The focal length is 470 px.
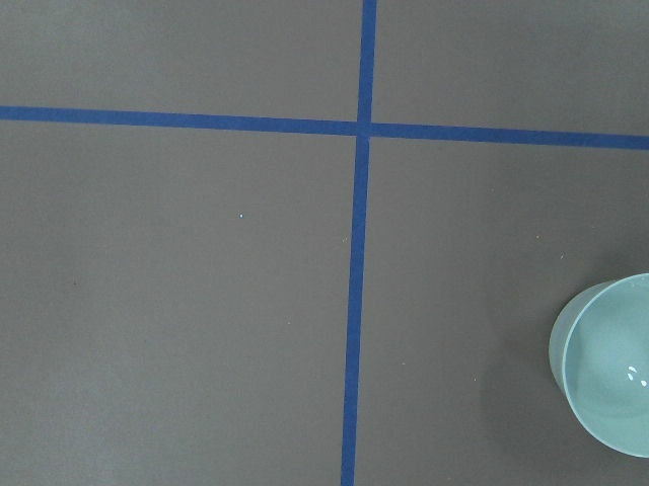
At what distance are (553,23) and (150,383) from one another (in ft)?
1.292

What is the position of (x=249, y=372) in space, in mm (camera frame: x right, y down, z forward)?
(-55, 94, 348)

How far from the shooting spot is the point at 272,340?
0.347 metres

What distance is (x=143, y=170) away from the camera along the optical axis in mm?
346

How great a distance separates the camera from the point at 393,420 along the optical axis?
34.7cm

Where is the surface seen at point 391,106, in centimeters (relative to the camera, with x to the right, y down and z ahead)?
(4.9, -10.0, 34.1)

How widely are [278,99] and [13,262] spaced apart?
0.231 metres

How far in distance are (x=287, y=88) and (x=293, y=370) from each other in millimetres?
206

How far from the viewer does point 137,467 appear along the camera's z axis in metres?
0.351

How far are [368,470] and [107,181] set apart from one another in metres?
0.287

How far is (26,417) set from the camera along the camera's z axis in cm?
35.2

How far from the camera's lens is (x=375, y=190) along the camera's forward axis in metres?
0.343

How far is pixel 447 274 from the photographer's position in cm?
34.4

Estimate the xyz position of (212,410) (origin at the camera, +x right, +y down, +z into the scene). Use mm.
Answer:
(-83, 123, 349)

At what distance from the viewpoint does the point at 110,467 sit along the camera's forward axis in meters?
0.351

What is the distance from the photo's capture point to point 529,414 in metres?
0.345

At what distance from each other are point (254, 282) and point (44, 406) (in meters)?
0.184

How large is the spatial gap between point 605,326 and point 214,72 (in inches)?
13.36
